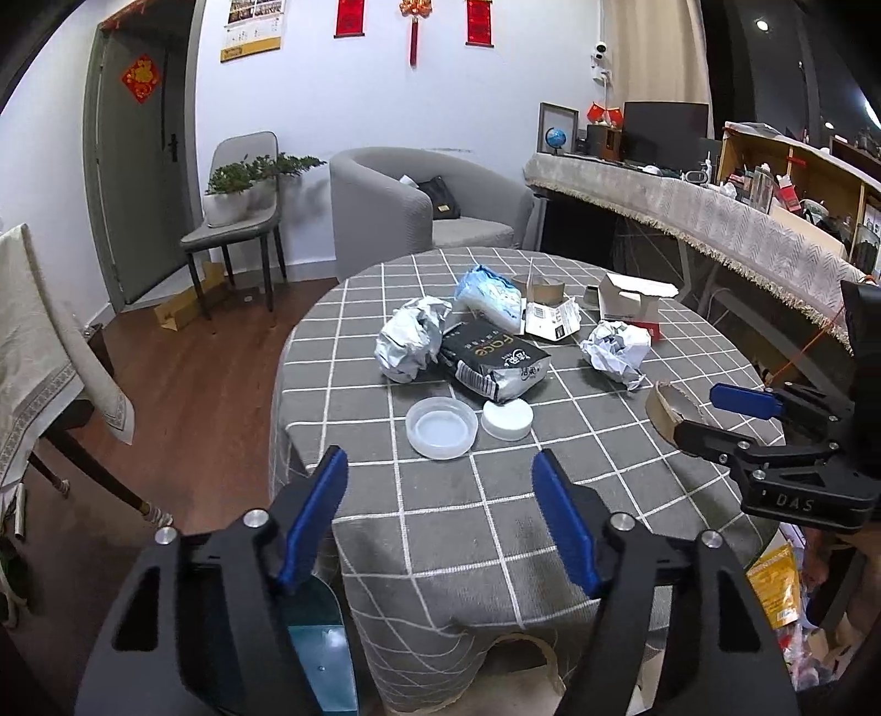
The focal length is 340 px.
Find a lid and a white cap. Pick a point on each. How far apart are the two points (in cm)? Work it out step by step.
Lid: pixel (441, 426), depth ≈ 19.1 cm
White cap: pixel (509, 421), depth ≈ 19.0 cm
Gap across the image ≈ 3.9 cm
Depth gap = 19.1 - 19.0 = 0.1 cm
Total distance = sqrt(gap across the image^2 + depth gap^2) = sqrt(3.9^2 + 0.1^2) = 3.9 cm
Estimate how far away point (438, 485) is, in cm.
16.4
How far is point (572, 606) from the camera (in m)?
0.110
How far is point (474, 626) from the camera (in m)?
0.115
